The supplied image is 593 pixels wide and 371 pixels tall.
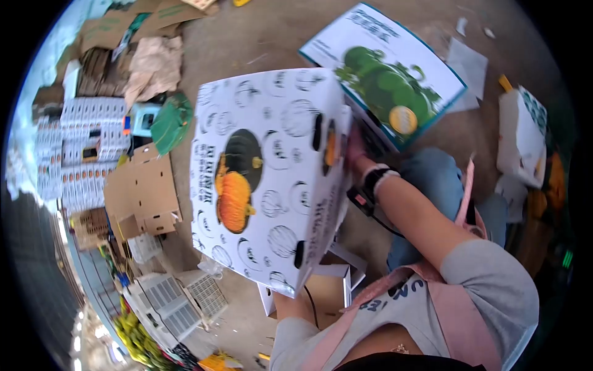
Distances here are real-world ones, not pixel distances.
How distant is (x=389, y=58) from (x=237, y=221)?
45.4cm

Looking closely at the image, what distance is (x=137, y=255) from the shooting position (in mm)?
1289

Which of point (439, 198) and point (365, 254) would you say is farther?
point (365, 254)

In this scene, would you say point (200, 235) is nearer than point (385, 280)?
No

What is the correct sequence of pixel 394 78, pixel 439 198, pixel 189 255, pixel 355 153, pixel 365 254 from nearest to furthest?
pixel 439 198, pixel 394 78, pixel 355 153, pixel 365 254, pixel 189 255

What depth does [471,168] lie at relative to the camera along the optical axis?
257 millimetres

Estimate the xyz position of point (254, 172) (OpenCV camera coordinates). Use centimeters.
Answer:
(-5.5, -2.3, 27.1)

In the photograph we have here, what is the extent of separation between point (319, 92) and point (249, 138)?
0.395 ft

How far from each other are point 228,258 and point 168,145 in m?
1.048

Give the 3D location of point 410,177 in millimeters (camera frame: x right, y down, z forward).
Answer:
(218, -18, 300)

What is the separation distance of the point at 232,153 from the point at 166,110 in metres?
1.144

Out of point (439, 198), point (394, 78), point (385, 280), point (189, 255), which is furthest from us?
point (189, 255)

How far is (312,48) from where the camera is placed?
0.369 metres

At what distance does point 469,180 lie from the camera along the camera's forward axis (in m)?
0.260

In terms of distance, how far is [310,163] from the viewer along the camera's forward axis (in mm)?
236

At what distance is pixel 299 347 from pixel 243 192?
25.8 cm

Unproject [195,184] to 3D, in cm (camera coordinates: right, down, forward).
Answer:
(-19.1, -0.7, 33.6)

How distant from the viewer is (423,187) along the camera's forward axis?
273 mm

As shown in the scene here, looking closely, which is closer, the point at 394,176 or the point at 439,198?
the point at 439,198

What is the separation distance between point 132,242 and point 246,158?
1.822 meters

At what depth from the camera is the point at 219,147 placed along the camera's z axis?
29.7cm

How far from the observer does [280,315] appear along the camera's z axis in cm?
36.3

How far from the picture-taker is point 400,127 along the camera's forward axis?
325 millimetres
